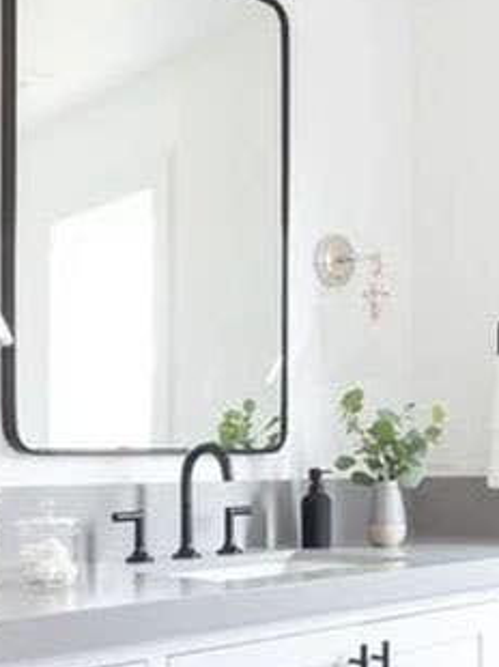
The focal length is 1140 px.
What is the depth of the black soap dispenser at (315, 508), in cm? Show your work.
Endpoints: (315, 467), (315, 550)
Physical size ≈ 19.0 cm
Size in the image = 550 − 467 = 83 px
Depth = focal length × physical size ÷ size in the image = 1140 × 19.0 ÷ 83 = 261.0 cm
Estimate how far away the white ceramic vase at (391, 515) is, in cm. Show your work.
Endpoints: (388, 479), (388, 550)
Physical size ≈ 16.2 cm
Size in the image = 550 − 479 = 71 px
Depth = focal length × physical size ÷ size in the image = 1140 × 16.2 ÷ 71 = 260.1 cm
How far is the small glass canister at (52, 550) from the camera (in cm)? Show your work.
Endpoints: (49, 503), (49, 588)
Physical size ≈ 14.1 cm
Size in the image = 588 − 503 = 85 px
Depth = focal length × physical size ÷ size in the image = 1140 × 14.1 ÷ 85 = 189.1 cm
